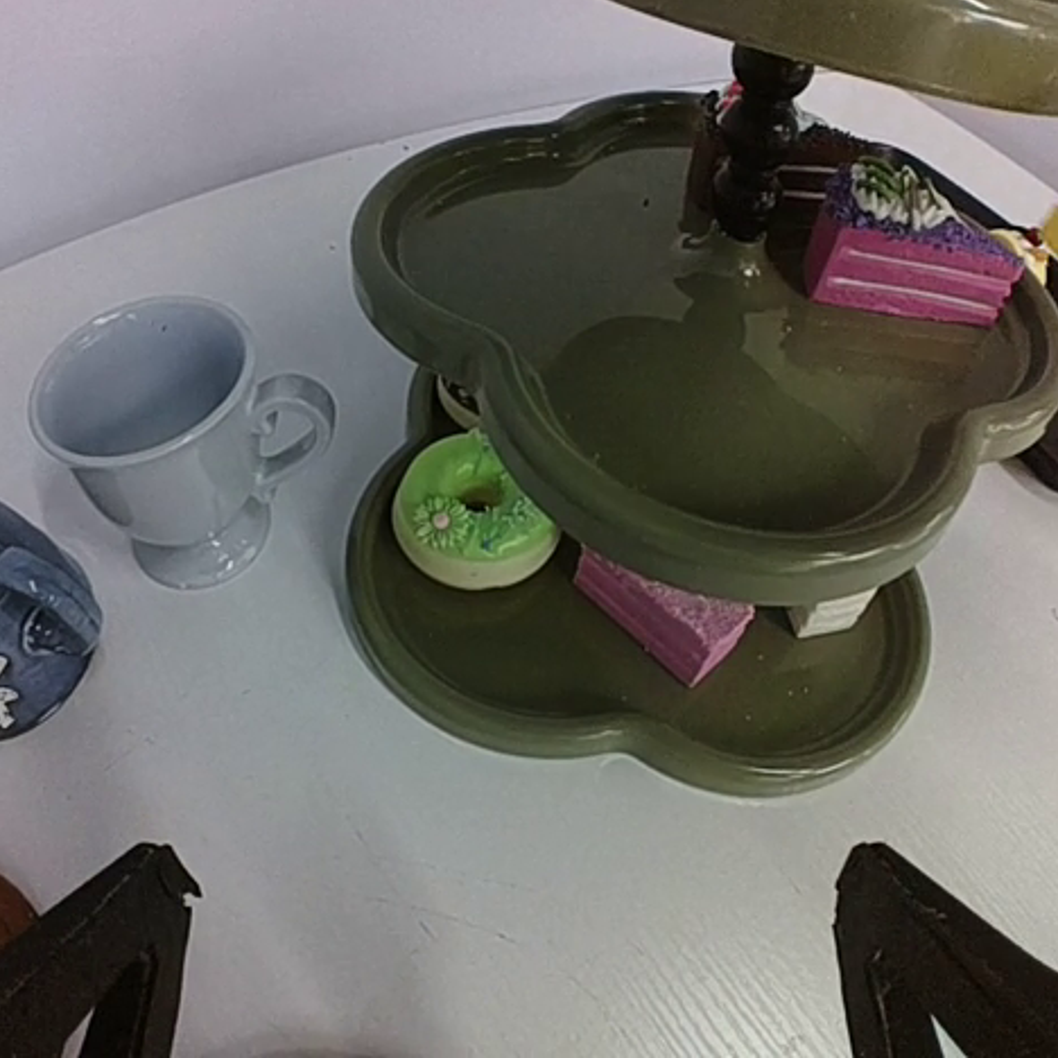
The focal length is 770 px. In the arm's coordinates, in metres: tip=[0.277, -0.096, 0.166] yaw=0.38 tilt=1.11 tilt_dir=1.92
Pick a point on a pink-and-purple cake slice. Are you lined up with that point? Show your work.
Pink-and-purple cake slice: at (891, 249)
Going straight down, the gripper lands at: (481, 974)
Error right in the picture ≈ 0.117 m
Error up in the picture ≈ 0.177 m
Picture right, in the arm's axes = (cos(yaw), sin(yaw)) = (cos(0.38), sin(0.38)) = (0.929, 0.371)
Picture up, in the arm's axes = (-sin(yaw), cos(yaw)) = (-0.371, 0.929)
Move = error right × picture right + error up × picture up = 0.117 × (0.929, 0.371) + 0.177 × (-0.371, 0.929) = (0.043, 0.208) m
Target = tip + move = (0.277, -0.096) + (0.043, 0.208) = (0.320, 0.112) m
Length of the move = √(0.043² + 0.208²) = 0.212 m
Lined up (within 0.02 m)? 0.212 ≥ 0.02, so no
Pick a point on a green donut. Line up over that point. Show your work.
Green donut: at (471, 527)
Going straight down, the gripper lands at: (481, 974)
Error right in the picture ≈ -0.009 m
Error up in the picture ≈ 0.158 m
Picture right, in the arm's axes = (cos(yaw), sin(yaw)) = (cos(0.38), sin(0.38)) = (0.929, 0.371)
Picture up, in the arm's axes = (-sin(yaw), cos(yaw)) = (-0.371, 0.929)
Move = error right × picture right + error up × picture up = -0.009 × (0.929, 0.371) + 0.158 × (-0.371, 0.929) = (-0.067, 0.143) m
Target = tip + move = (0.277, -0.096) + (-0.067, 0.143) = (0.210, 0.047) m
Length of the move = √((-0.067)² + 0.143²) = 0.158 m
Lined up already (within 0.02 m)? 0.158 ≥ 0.02, so no
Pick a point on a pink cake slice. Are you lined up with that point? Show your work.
Pink cake slice: at (686, 629)
Going straight down, the gripper lands at: (481, 974)
Error right in the picture ≈ 0.071 m
Error up in the picture ≈ 0.117 m
Picture right, in the arm's axes = (cos(yaw), sin(yaw)) = (cos(0.38), sin(0.38)) = (0.929, 0.371)
Picture up, in the arm's axes = (-sin(yaw), cos(yaw)) = (-0.371, 0.929)
Move = error right × picture right + error up × picture up = 0.071 × (0.929, 0.371) + 0.117 × (-0.371, 0.929) = (0.023, 0.135) m
Target = tip + move = (0.277, -0.096) + (0.023, 0.135) = (0.300, 0.039) m
Length of the move = √(0.023² + 0.135²) = 0.137 m
Lined up (within 0.02 m)? 0.137 ≥ 0.02, so no
